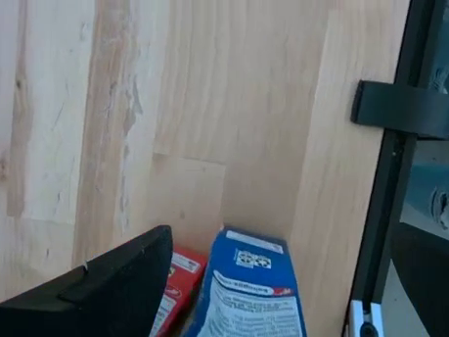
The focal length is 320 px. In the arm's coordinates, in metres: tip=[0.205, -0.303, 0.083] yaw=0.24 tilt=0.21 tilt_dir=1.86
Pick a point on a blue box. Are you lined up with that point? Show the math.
Blue box: at (246, 304)
Going straight down, the gripper lands at: (268, 191)
Offset right in the picture ≈ -0.012 m
Offset up in the picture ≈ -0.030 m
Picture right, in the arm's axes = (cos(yaw), sin(yaw)) = (cos(0.24), sin(0.24)) = (0.971, 0.238)
Picture up, in the arm's axes = (-sin(yaw), cos(yaw)) = (-0.238, 0.971)
Move = offset right × picture right + offset up × picture up = -0.012 × (0.971, 0.238) + (-0.030) × (-0.238, 0.971) = (-0.005, -0.032) m
Target = tip + move = (0.205, -0.303) + (-0.005, -0.032) = (0.200, -0.335) m
Length of the move = √((-0.005)² + (-0.032)²) = 0.032 m
Lined up (within 0.02 m)? 0.032 ≥ 0.02, so no
